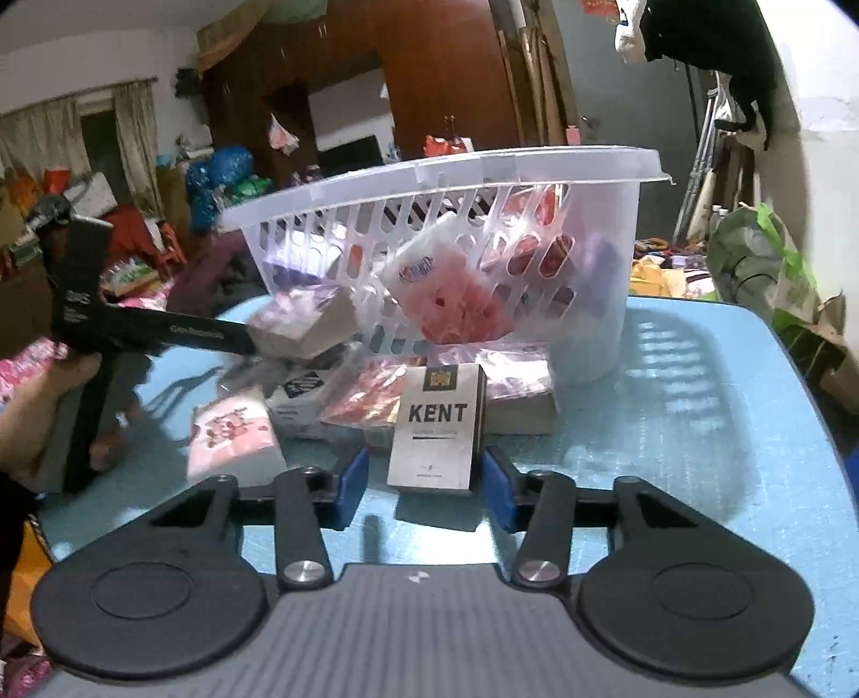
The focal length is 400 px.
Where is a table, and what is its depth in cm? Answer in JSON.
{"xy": [698, 430], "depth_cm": 16.5}
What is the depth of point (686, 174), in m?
1.89
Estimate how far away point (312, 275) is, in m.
0.25
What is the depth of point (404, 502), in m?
0.17
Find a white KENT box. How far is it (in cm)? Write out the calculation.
Pixel: (438, 430)
Edges: (396, 421), (480, 431)
Apparent span = √((480 - 396)² + (431 - 421)²) = 85 px
True span ≈ 3.3 cm
Distance from the camera = focal length · true span / apparent span = 400 · 3.3 / 85 = 15.5 cm
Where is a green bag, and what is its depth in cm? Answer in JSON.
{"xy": [763, 263], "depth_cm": 59.8}
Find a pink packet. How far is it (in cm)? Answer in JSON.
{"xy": [231, 435], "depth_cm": 17.5}
